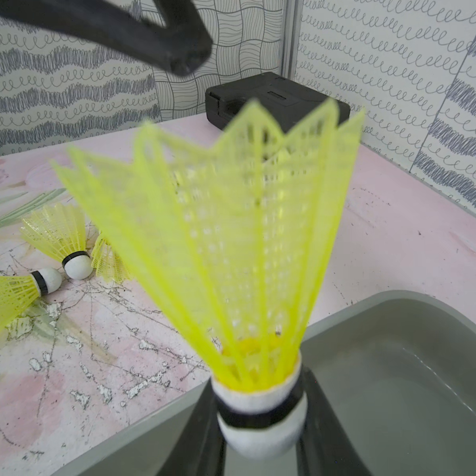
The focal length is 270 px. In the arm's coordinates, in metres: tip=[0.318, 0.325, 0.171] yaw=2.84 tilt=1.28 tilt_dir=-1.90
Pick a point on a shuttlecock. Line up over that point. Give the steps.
Shuttlecock: at (53, 230)
Going straight down, the gripper lands at: (242, 464)
Error right in the picture ~ -0.219 m
Error up in the picture ~ 0.179 m
Picture right, in the arm's axes = (cos(yaw), sin(yaw)) = (cos(2.84), sin(2.84)) = (-0.955, 0.297)
Picture up, in the arm's axes = (-sin(yaw), cos(yaw)) = (-0.297, -0.955)
Move = error right * picture right + error up * picture up = -0.219 * (-0.955, 0.297) + 0.179 * (-0.297, -0.955) = (0.156, -0.236) m
New position = tip + move = (0.318, 0.325) + (0.156, -0.236) = (0.474, 0.089) m
Distance to move = sqrt(0.156**2 + (-0.236)**2) = 0.283 m
Lined up to begin with (within 0.02 m)? 0.283 >= 0.02, so no
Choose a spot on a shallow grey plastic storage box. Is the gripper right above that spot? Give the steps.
Shallow grey plastic storage box: at (442, 407)
Going straight down, the gripper lands at: (242, 464)
Error right in the picture ~ 0.168 m
Error up in the picture ~ 0.036 m
Picture right, in the arm's axes = (cos(yaw), sin(yaw)) = (cos(2.84), sin(2.84)) = (-0.955, 0.297)
Picture up, in the arm's axes = (-sin(yaw), cos(yaw)) = (-0.297, -0.955)
Move = error right * picture right + error up * picture up = 0.168 * (-0.955, 0.297) + 0.036 * (-0.297, -0.955) = (-0.171, 0.016) m
New position = tip + move = (0.318, 0.325) + (-0.171, 0.016) = (0.147, 0.341) m
Distance to move = sqrt((-0.171)**2 + 0.016**2) = 0.172 m
Lined up (within 0.02 m)? 0.172 >= 0.02, so no
